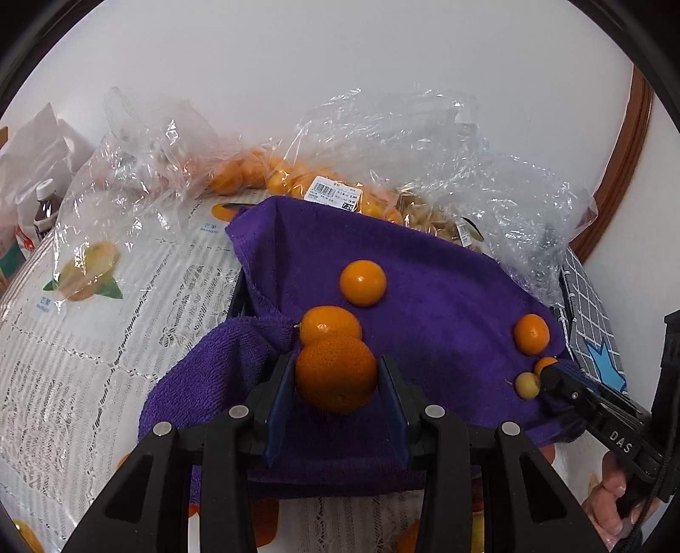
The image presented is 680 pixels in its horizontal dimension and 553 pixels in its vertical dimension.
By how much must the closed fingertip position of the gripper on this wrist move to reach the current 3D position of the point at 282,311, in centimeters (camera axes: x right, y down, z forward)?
(-3.4, -2.4, 3.9)

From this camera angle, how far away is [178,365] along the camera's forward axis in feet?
0.32

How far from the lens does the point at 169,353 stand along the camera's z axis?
130 mm

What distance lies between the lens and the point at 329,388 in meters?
0.11

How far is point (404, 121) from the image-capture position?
28.0 centimetres

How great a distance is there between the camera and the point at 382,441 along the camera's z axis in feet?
0.42

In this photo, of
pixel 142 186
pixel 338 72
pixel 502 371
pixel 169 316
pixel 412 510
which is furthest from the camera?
pixel 338 72

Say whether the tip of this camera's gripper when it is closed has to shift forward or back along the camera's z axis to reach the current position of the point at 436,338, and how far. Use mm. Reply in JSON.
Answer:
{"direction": "forward", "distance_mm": 68}

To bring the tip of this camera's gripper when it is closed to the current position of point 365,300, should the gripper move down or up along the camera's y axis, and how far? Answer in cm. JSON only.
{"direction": "up", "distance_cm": 3.1}

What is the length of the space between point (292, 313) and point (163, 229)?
0.15 meters

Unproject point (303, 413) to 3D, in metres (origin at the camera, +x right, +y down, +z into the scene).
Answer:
(-0.017, 0.063, 0.129)

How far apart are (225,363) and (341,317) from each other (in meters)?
0.07

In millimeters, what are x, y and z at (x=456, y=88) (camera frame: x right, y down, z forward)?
(184, -315, 274)

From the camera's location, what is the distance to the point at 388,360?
0.360ft

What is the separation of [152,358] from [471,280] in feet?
1.00

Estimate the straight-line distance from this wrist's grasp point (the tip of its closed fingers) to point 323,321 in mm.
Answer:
25

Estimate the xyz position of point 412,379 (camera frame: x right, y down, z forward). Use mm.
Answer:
(52, 57, 165)

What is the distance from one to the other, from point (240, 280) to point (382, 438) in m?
0.12

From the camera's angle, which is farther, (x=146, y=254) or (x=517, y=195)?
(x=517, y=195)

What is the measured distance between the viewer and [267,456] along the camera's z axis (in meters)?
0.06

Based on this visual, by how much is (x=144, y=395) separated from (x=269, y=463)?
0.10 m

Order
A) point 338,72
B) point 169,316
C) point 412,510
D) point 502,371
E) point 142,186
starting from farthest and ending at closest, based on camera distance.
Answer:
1. point 338,72
2. point 502,371
3. point 142,186
4. point 169,316
5. point 412,510

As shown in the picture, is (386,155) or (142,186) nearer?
(142,186)

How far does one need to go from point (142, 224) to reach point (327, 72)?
0.30m

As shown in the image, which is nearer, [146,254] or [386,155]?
[146,254]

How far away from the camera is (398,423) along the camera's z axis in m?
0.08

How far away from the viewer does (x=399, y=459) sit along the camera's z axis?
0.07 metres
